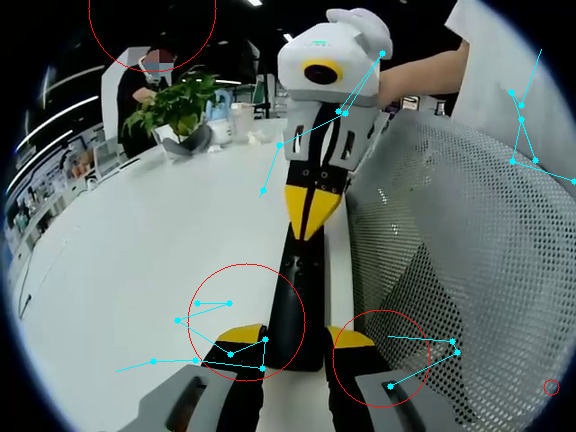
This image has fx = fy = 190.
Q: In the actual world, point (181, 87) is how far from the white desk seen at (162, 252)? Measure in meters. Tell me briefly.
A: My estimate is 0.564m.
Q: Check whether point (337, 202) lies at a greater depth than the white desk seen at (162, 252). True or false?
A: false
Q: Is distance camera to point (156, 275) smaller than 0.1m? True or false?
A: false
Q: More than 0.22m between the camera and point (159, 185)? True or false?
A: true
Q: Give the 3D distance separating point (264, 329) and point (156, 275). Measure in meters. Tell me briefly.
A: 0.137m or so.
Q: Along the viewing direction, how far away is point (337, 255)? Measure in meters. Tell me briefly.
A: 0.183m or so.
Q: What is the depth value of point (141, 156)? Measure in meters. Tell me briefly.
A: Looks like 0.669m.
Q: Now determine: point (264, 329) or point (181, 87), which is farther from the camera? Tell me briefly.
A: point (181, 87)
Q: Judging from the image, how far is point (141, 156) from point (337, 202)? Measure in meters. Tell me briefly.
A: Somewhere around 1.042m.
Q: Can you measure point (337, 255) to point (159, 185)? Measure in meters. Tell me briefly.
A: ~0.395m
